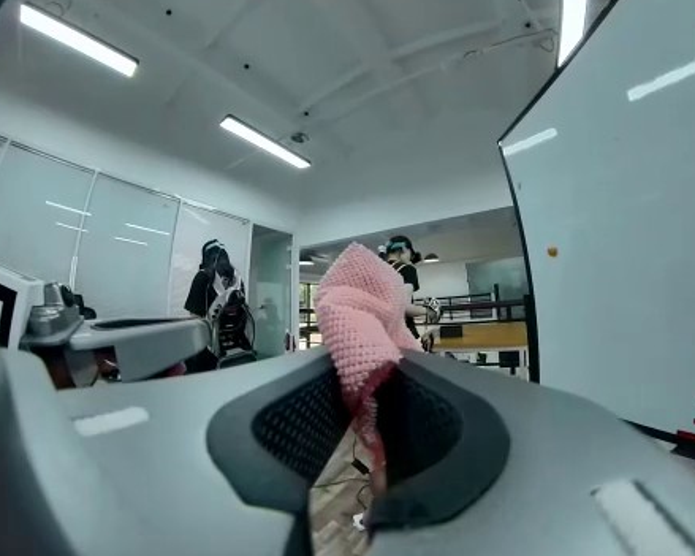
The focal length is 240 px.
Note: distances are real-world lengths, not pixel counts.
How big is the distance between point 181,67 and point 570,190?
346.9 cm

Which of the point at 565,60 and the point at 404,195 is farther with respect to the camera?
the point at 404,195

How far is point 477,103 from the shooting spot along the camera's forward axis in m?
2.33

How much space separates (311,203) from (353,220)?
1040 millimetres

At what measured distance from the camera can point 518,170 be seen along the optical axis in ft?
2.00

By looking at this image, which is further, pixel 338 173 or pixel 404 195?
pixel 338 173

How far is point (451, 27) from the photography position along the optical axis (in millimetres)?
1421

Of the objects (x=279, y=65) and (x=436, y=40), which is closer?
(x=436, y=40)

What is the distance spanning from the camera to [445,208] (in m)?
2.84

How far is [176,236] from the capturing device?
103.77 inches

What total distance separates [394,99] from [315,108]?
107.3 centimetres

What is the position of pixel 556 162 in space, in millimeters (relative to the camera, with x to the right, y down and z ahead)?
(548, -279, 444)

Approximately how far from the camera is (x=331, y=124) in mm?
2964

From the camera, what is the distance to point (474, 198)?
8.578ft

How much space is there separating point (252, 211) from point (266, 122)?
137.4 centimetres

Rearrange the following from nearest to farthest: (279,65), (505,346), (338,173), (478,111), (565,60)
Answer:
(565,60)
(505,346)
(279,65)
(478,111)
(338,173)

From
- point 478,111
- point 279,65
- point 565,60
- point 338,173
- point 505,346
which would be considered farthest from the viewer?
point 338,173

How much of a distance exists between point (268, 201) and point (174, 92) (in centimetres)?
213.6

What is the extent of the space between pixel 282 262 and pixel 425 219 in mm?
2540

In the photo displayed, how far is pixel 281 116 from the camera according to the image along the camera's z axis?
2.59 metres

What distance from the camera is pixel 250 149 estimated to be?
3.27 meters

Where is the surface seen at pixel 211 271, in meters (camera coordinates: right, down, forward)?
(-0.964, -0.018, 1.613)

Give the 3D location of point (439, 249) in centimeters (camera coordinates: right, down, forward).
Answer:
(285.9, -83.1, 711.4)
